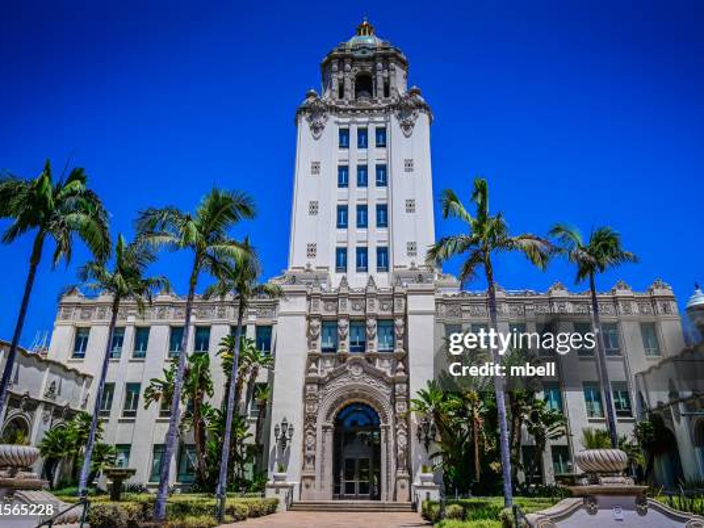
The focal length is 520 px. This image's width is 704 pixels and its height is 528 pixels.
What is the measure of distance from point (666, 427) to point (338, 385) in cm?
1903

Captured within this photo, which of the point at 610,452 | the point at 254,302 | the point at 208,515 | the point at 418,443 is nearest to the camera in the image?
the point at 610,452

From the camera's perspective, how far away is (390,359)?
110ft

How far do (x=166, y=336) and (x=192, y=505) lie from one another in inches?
681

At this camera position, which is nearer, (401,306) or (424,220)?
(401,306)

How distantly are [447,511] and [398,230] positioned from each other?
23.6 metres

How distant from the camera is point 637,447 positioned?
28.8 m

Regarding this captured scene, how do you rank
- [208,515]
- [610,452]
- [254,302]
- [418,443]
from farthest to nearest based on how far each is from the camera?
[254,302] > [418,443] > [208,515] > [610,452]

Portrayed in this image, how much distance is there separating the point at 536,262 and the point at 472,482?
43.3 ft

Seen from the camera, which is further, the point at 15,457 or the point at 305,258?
the point at 305,258

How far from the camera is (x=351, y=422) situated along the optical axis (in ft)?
110

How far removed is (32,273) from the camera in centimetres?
1918

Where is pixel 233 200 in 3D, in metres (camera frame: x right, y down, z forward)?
(-5.17, -2.78, 22.60)

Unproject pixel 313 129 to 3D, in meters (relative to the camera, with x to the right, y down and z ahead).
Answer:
(-3.43, -11.94, 45.85)

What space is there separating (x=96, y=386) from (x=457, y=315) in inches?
993

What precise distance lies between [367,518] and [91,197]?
18.7 metres

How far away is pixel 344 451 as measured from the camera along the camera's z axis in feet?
108

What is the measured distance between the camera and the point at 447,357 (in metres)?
32.8

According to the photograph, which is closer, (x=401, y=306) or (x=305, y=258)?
(x=401, y=306)

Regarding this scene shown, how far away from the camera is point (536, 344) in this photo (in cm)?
3335

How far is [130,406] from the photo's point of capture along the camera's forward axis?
117 ft

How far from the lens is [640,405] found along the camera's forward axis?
31.4 meters

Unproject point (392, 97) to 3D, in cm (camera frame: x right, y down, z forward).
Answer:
(367, -1520, 4716)
